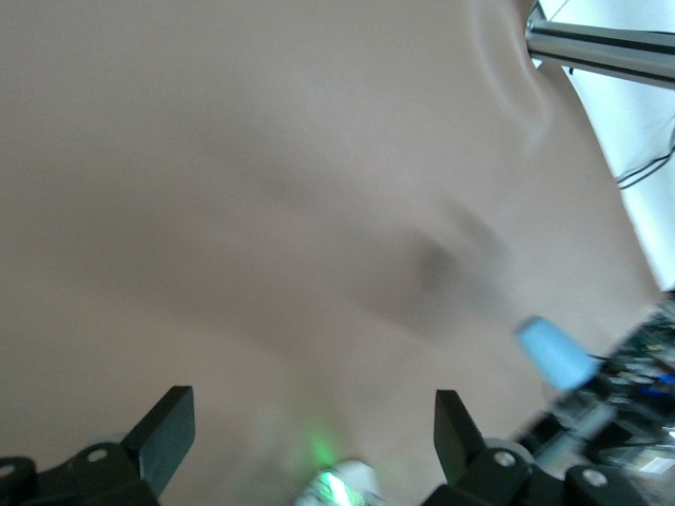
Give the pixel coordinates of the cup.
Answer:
(556,353)

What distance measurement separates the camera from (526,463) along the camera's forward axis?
10.3cm

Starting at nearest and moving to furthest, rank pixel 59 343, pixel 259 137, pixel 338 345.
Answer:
pixel 259 137 < pixel 59 343 < pixel 338 345

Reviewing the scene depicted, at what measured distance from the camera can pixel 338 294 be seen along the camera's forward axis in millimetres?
719

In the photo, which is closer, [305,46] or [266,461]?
[305,46]

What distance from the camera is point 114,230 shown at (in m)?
0.506

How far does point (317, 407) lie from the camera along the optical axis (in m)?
0.877

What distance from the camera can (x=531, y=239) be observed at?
861 mm

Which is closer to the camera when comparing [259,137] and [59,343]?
[259,137]

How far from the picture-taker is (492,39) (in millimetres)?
578

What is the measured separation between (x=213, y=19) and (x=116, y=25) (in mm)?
95

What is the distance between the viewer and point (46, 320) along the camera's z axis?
1.747ft

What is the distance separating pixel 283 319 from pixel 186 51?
42.5 cm

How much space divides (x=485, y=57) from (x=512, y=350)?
77.3 cm

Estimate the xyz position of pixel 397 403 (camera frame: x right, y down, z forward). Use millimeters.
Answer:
(137, 355, 995)

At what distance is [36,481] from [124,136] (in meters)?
0.439

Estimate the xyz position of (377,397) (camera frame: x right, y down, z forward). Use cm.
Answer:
(8.4, 32.6, 94.7)

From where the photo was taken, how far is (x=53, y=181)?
0.452 metres
